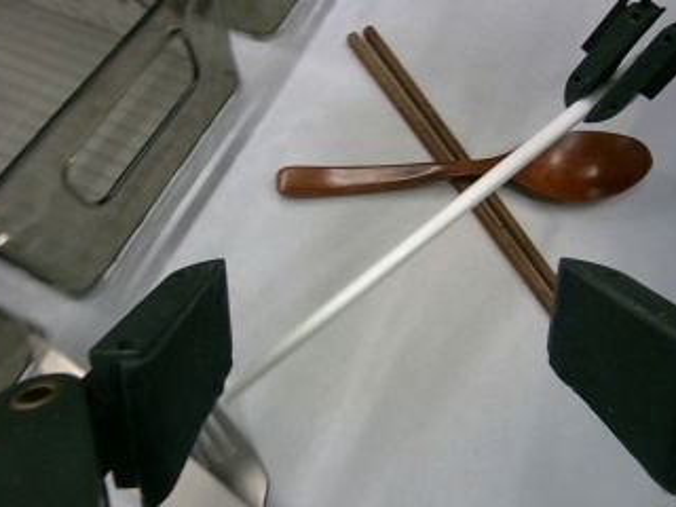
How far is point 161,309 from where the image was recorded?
0.258ft

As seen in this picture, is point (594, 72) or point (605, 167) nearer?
point (594, 72)

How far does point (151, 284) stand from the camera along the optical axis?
217 mm

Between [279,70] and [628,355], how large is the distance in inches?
9.64

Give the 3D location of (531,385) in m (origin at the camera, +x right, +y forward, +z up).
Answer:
(0.082, 0.192, -0.056)

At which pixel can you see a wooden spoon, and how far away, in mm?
[584, 165], 217 mm

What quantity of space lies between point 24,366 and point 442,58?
26.5cm

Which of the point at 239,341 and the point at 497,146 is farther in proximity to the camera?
the point at 497,146

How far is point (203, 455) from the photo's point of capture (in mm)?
180

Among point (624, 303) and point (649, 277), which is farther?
point (649, 277)

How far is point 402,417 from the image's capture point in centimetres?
18.9

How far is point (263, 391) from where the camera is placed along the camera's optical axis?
0.641ft

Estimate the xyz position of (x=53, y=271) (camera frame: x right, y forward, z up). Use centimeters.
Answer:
(-11.6, 19.0, -0.7)

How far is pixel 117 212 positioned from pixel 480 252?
0.552 feet

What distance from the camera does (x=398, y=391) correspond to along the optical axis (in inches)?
7.61

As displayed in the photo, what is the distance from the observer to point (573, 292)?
8.9cm

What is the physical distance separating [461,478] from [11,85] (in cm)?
31.3

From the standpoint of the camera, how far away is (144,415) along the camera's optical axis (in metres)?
0.066
